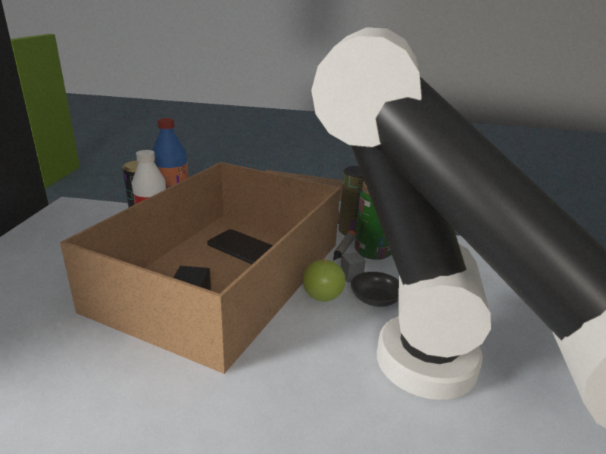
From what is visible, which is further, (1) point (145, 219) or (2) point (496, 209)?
(1) point (145, 219)

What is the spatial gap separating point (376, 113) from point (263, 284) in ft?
0.98

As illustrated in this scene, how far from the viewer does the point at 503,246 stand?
38.7 centimetres

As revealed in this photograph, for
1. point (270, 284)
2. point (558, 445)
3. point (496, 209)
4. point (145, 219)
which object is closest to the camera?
point (496, 209)

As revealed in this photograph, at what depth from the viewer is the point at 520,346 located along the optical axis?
0.66 meters

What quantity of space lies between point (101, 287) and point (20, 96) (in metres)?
0.56

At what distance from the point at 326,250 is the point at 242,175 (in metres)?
0.23

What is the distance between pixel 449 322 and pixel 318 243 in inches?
12.70

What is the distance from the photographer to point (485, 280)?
81.1 centimetres

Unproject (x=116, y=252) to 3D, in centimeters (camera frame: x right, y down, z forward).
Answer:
(-29.1, 4.0, 72.6)

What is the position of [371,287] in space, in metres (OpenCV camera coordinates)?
(0.113, 0.099, 0.770)

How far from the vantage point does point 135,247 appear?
0.76 metres

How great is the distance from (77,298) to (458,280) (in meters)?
0.52

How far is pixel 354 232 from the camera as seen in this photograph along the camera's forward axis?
917 mm

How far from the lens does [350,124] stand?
44.5cm

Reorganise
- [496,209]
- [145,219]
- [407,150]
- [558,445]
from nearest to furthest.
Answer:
[496,209]
[407,150]
[558,445]
[145,219]

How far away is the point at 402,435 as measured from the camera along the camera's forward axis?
1.710 feet

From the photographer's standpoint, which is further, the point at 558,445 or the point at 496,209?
the point at 558,445

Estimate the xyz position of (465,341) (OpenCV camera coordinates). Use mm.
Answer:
(185, 131, 532)

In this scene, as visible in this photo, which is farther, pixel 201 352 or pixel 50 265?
pixel 50 265

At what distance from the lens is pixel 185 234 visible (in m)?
0.88

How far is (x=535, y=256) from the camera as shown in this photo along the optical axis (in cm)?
37.3

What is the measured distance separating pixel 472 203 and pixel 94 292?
510 millimetres
